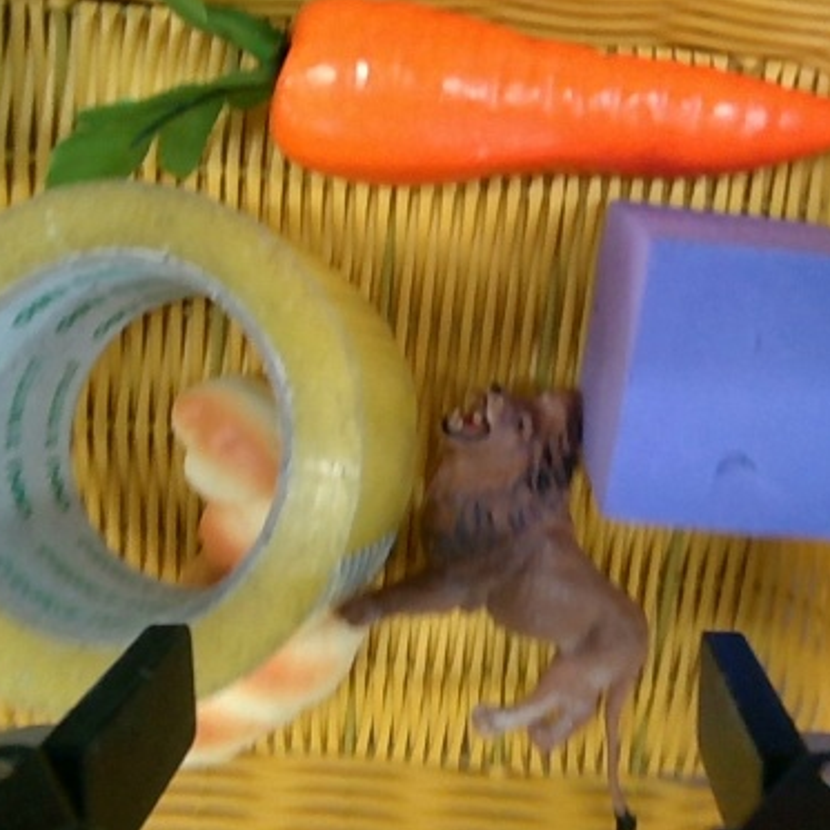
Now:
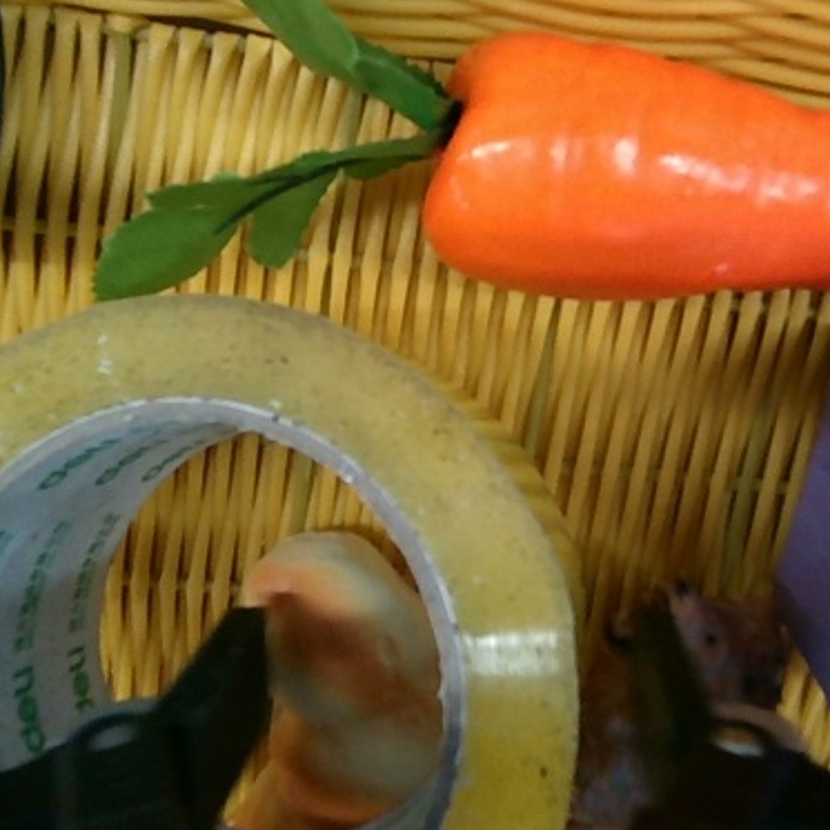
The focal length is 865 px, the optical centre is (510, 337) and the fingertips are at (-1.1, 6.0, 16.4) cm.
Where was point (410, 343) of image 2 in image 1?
[287, 230]
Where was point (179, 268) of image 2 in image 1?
[109, 172]
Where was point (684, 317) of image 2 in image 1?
[487, 203]
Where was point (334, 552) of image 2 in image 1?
[236, 385]
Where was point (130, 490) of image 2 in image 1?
[85, 343]
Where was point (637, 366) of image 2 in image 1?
[458, 243]
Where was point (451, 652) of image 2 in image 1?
[282, 401]
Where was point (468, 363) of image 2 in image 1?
[333, 245]
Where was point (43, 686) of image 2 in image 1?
[29, 476]
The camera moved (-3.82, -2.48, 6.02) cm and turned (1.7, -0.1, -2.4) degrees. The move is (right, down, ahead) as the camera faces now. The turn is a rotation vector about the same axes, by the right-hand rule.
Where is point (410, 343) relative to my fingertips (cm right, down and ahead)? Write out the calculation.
Match in image 1: (287, 230)
Lens distortion: small
Corrected for the turn = (287, 230) rotated by (-1.7, 0.1, 2.4) degrees = (293, 247)
Parallax in x = 293 - 410 = -117 px
Pixels from centre = 293 - 510 = -217 px
Depth = (focal length * move right - pixels from centre * move ahead) / parallax = (865 * (-3.82) - (-217) * 6.02) / (-117) = (-3304.3 - (-1306.34)) / (-117) = -1997.96 / (-117) = 17.1 cm
Right of the camera = (x - centre x) * depth / focal length = (410 - 510) * 17.1 / 865 = -2.0 cm
Down from the camera = (y - centre y) * depth / focal length = (343 - 337) * 17.1 / 865 = 0.1 cm
From the fingertips = (right, down, depth) - fingertips = (-2.0, 0.1, 17.1) - (-1.1, 6.0, 16.4) = (-0.9, -5.9, 0.7) cm
Between the fingers? no
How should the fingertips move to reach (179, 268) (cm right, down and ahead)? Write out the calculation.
Match in image 1: (109, 172)
Lens distortion: small
Corrected for the turn = (109, 172) rotated by (-1.7, 0.1, 2.4) degrees = (120, 182)
Parallax in y = 182 - 268 = -86 px
Pixels from centre = 182 - 337 = -155 px
Depth = (focal length * move down - pixels from centre * move ahead) / parallax = (865 * (-2.48) - (-155) * 6.02) / (-86) = (-2145.2 - (-933.1)) / (-86) = -1212.1 / (-86) = 14.1 cm
Right of the camera = (x - centre x) * depth / focal length = (179 - 510) * 14.1 / 865 = -5.4 cm
Down from the camera = (y - centre y) * depth / focal length = (268 - 337) * 14.1 / 865 = -1.1 cm
From the fingertips = (right, down, depth) - fingertips = (-5.4, -1.1, 14.1) - (-1.1, 6.0, 16.4) = (-4.3, -7.1, -2.3) cm
Between the fingers? no
